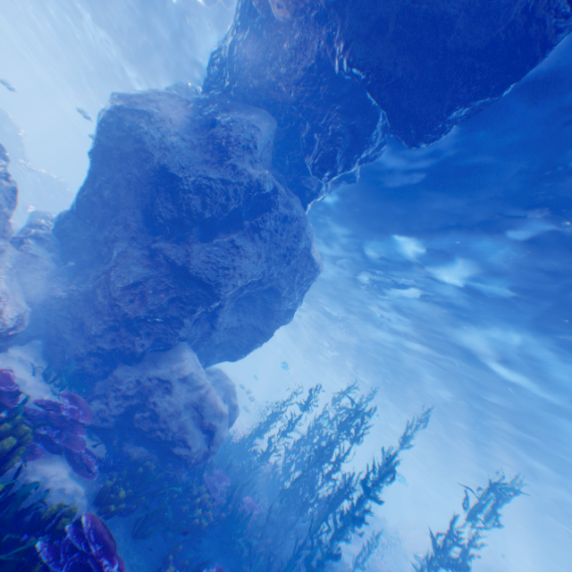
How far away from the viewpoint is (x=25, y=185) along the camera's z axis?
23.9m

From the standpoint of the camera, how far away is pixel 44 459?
5863mm

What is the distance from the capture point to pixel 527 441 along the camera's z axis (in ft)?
54.5

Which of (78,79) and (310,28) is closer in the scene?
(310,28)

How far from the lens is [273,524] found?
10.6 m

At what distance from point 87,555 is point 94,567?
193 mm

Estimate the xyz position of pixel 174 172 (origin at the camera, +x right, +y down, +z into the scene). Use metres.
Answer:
(-3.33, -3.38, 8.55)

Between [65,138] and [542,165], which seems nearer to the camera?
[542,165]

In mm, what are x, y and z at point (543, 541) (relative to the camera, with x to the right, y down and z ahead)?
(23427, 23183, 25984)

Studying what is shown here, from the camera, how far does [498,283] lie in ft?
35.1

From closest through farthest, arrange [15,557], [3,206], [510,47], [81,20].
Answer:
[15,557]
[510,47]
[3,206]
[81,20]

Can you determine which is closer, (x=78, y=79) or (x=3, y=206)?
(x=3, y=206)

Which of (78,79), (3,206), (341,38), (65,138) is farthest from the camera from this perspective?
(65,138)

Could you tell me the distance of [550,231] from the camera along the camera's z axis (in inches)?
324

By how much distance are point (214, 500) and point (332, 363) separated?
96.5 feet

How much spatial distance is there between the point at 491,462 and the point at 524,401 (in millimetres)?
12058

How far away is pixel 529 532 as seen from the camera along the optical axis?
2709 centimetres

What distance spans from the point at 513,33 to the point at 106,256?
11.2 meters

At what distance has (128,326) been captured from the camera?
27.8 ft

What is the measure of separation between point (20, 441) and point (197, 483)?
214 inches

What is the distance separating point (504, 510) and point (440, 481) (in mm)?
11646

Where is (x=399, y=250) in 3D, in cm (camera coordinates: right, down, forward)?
(529, -164, 1328)

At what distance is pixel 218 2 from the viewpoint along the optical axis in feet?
36.1
